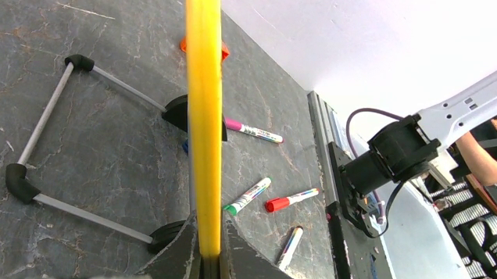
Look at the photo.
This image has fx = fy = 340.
(1) If the camera were focused on the marker at (255, 191), would switching to the yellow strip at (198, 69) mean focusing farther away?
Solution: no
(2) Which side of the marker at (255, 191) is its near side to the gripper, left or right, as the camera sees it?
Solution: left
(3) Suppose a radar at the camera lens pinged once. Would the echo off the marker at (255, 191) arrive before the echo off the yellow strip at (198, 69)?
Solution: no
